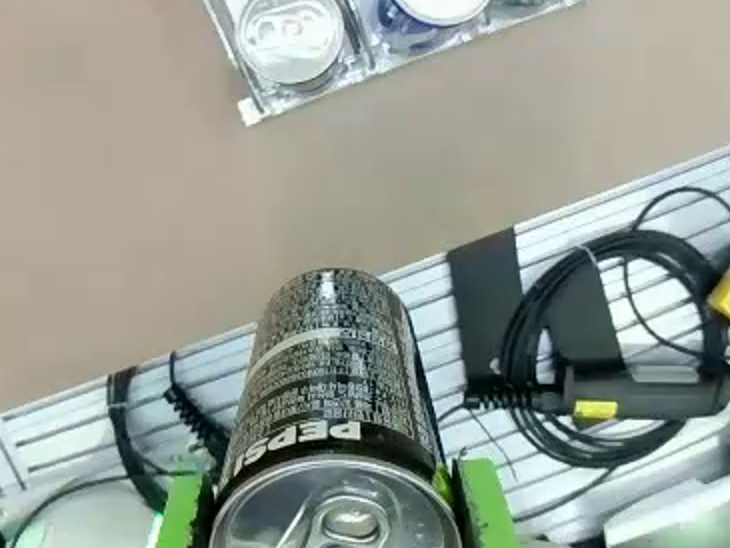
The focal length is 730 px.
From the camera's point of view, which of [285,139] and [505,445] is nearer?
[285,139]

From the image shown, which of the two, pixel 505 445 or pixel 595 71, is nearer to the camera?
pixel 595 71

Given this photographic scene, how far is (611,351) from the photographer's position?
2.117 feet

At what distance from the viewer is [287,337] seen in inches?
7.13

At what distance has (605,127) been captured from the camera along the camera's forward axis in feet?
1.56

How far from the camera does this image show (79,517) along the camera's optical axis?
63.4cm

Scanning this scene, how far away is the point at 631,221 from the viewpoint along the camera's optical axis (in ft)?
2.08

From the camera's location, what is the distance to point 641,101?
473mm

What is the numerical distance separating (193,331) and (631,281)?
1.322ft

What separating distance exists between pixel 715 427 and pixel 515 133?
1.362ft

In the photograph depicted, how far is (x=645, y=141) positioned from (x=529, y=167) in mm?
88

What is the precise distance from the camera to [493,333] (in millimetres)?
642

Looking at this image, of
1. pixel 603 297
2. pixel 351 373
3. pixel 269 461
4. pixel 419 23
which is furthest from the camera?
pixel 603 297

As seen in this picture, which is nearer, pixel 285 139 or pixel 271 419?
pixel 271 419

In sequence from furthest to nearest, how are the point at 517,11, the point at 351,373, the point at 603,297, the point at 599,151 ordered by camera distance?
the point at 603,297 > the point at 599,151 > the point at 517,11 > the point at 351,373

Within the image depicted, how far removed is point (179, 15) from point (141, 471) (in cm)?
41.8

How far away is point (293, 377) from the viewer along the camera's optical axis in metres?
0.16

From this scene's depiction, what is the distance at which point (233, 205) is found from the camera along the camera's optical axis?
476 mm

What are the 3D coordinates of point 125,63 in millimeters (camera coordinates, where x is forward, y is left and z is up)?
(453, 158, 143)

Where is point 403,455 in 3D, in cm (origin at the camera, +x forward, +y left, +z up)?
(13.2, -0.7, -3.4)

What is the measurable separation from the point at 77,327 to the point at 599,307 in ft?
1.46

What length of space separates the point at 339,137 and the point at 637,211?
0.31 meters

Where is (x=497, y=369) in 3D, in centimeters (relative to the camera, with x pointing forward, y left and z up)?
(64.6, -12.1, -8.5)
